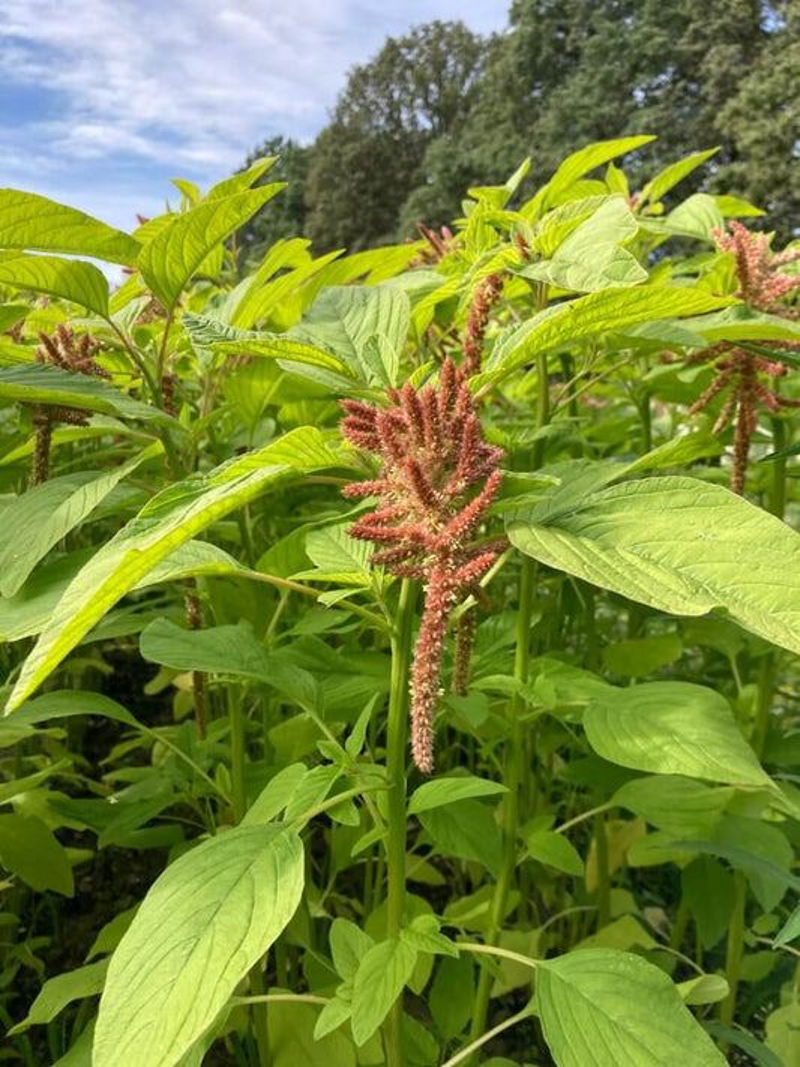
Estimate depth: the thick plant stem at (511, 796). Somewhere near 1.113 m.
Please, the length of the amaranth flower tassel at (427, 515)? I make the amaranth flower tassel at (427, 515) about 0.256 m.
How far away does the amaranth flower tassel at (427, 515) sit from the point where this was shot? Maybe 0.786 m.
